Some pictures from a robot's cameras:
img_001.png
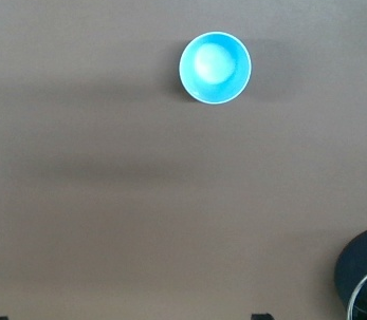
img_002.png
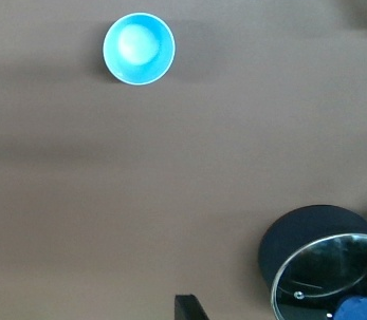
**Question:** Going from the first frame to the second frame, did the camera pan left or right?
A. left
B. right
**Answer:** B.

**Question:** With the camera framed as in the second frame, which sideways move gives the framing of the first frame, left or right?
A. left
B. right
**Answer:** A.

